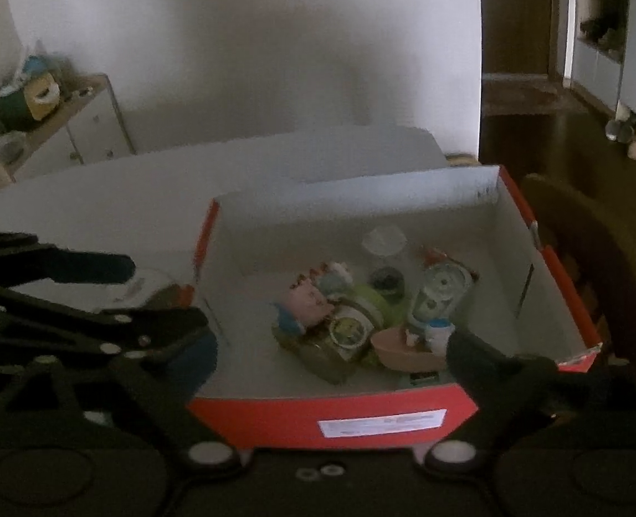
[request] depth from camera for pixel (605, 163)
[centimetres] Just the number.
[reply] 175.7
[request] Which is farther from the spot the photo was taken from, pixel (377, 323) or pixel (55, 119)?
[reply] pixel (55, 119)
[request] Along the viewing direction, how far away is pixel (162, 319) (centimetres)? Just the number.
[reply] 17.0
